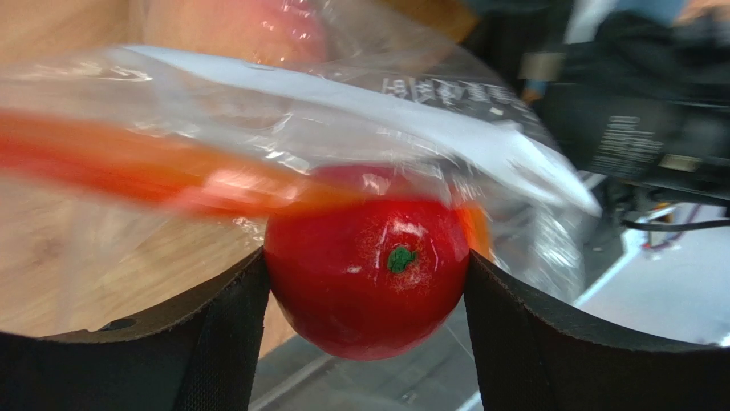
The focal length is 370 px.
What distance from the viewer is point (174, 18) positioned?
0.182 meters

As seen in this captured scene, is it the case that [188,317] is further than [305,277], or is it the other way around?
[305,277]

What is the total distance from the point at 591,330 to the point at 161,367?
8.2 centimetres

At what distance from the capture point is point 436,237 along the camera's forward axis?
12.0 centimetres

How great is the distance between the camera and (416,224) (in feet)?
0.388

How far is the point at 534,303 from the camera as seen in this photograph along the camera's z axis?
0.301ft

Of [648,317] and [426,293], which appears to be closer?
[426,293]

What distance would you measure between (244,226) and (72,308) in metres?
0.091

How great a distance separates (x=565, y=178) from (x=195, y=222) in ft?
0.605

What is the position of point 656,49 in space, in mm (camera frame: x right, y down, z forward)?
(99, -55, 126)

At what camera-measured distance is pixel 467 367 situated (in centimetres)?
32.7

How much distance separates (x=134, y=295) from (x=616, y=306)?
0.497 metres

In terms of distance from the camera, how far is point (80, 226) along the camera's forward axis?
0.178 metres

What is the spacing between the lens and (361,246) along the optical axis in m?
0.114

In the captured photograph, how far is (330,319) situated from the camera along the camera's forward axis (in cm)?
11.8

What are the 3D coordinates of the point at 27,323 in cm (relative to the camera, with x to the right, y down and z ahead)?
(-16.3, 5.5, 17.4)

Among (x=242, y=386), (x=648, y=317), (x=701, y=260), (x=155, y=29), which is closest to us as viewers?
(x=242, y=386)

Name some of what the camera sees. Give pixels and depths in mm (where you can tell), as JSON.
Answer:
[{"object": "red apple", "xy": [343, 300], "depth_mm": 115}, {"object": "clear zip-top bag", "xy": [256, 112]}]
